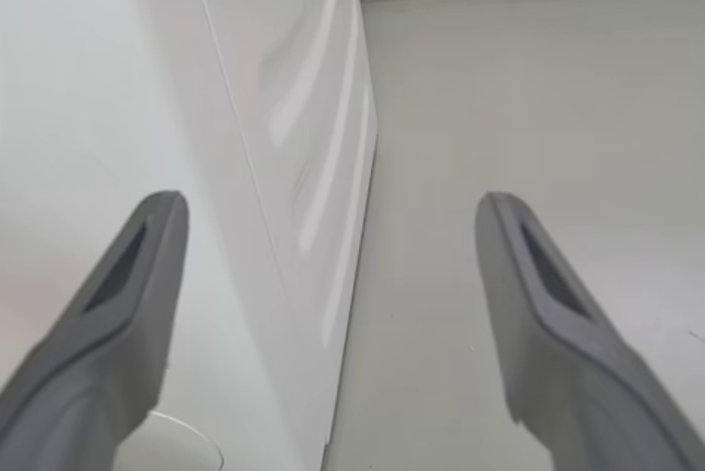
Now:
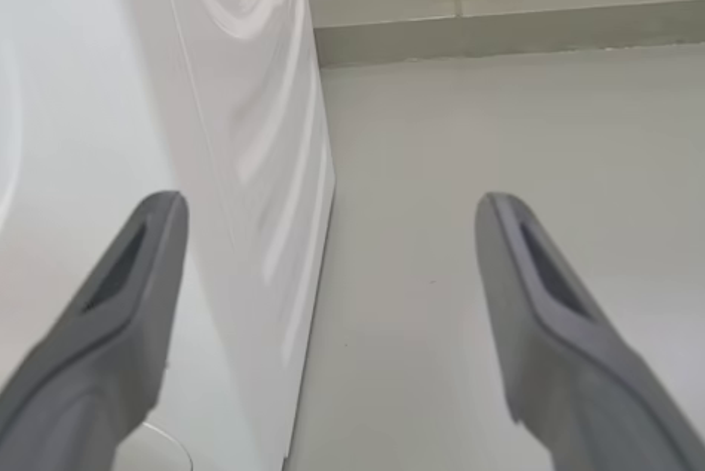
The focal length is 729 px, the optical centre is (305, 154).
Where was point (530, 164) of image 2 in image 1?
[595, 109]
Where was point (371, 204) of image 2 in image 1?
[417, 154]
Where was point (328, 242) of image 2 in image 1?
[370, 198]
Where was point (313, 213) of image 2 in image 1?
[354, 167]
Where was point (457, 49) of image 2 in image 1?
out of view
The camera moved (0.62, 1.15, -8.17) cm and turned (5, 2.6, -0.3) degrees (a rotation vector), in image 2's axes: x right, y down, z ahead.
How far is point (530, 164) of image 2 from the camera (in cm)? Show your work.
Match in image 1: (595, 109)
Lens distortion: small
With the camera's turn undone = (595, 109) rotated by (-5, -2.6, 0.3) degrees = (557, 174)
Disparity in x = 557 - 530 = 27 px
Pixels from centre = 557 - 305 = 252 px
Depth = (focal length × move right - pixels from centre × move ahead) / disparity = (729 × 0.62 - 252 × (-8.17)) / 27 = (451.98 - (-2058.84)) / 27 = 2510.82 / 27 = 93.0 cm
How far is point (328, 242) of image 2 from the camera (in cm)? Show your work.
Match in image 1: (370, 198)
Lens distortion: small
With the camera's turn undone = (370, 198) rotated by (-5, -2.6, 0.3) degrees = (337, 262)
Disparity in y = 262 - 242 = 20 px
Pixels from centre = 262 - 154 = 108 px
Depth = (focal length × move down - pixels from centre × move ahead) / disparity = (729 × 1.15 - 108 × (-8.17)) / 20 = (838.35 - (-882.36)) / 20 = 1720.71 / 20 = 86.0 cm
